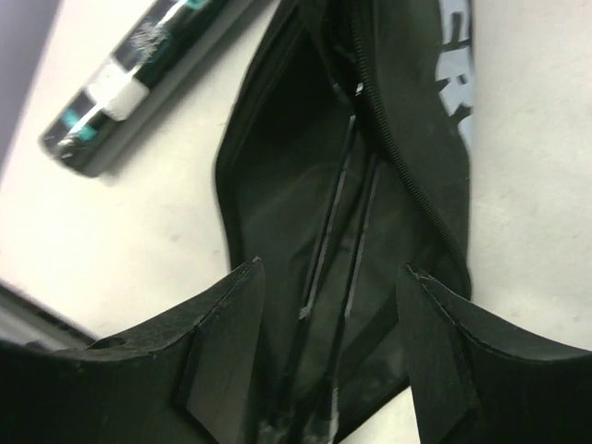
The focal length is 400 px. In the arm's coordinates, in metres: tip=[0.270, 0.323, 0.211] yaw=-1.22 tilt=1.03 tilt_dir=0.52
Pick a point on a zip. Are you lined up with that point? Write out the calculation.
Zip: at (373, 101)
Spot straight below the gripper: (397, 274)
Gap right in the picture ≈ 0.010 m (measured in the arm's xy plane; from this camera angle, the point appears left of the landing spot)
Gap up in the picture ≈ 0.084 m
Picture right, in the arm's axes = (cos(yaw), sin(yaw)) = (cos(-1.22), sin(-1.22)) = (0.344, -0.939)
Picture up, in the arm's axes = (-sin(yaw), cos(yaw)) = (0.939, 0.344)
Move = gap right * picture right + gap up * picture up = 0.010 * (0.344, -0.939) + 0.084 * (0.939, 0.344) = (0.082, 0.020) m
Target = tip + move = (0.270, 0.323) + (0.082, 0.020) = (0.352, 0.343) m
Distance to move = sqrt(0.082^2 + 0.020^2) = 0.084 m
Lined up (within 0.02 m)? 0.084 >= 0.02, so no
